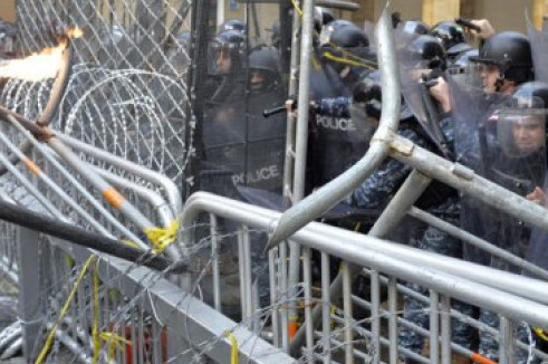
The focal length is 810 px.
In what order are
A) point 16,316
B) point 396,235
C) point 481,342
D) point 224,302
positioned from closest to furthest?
point 224,302
point 481,342
point 396,235
point 16,316

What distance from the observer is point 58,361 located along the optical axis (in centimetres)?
441

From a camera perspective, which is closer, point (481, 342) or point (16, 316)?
point (481, 342)

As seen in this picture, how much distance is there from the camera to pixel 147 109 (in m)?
4.16

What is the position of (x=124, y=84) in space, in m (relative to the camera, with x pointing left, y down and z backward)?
(0.79, -0.52, -4.28)

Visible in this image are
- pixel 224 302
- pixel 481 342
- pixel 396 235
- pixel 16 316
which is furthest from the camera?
pixel 16 316

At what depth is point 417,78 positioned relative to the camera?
4017 mm

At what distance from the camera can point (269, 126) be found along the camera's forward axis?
14.6 ft

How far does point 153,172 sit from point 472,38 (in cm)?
1111

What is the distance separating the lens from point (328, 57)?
5.20 metres

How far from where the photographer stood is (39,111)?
472 cm

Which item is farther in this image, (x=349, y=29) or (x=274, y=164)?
(x=349, y=29)

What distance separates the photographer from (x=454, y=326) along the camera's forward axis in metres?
4.01

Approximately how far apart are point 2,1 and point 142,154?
5.54 m

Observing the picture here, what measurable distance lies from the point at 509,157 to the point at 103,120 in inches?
80.5

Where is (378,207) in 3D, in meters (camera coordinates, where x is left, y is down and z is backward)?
(-0.50, 0.12, -3.93)

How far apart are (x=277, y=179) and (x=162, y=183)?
4.63 feet

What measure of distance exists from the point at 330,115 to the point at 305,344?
90.6 inches

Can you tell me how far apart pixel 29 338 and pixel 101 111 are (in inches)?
52.1

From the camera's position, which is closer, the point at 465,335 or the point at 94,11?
the point at 465,335

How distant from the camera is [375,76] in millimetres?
4192

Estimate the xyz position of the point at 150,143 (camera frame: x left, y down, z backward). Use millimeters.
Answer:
(650, -202, -4241)

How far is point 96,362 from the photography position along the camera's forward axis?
3261 mm
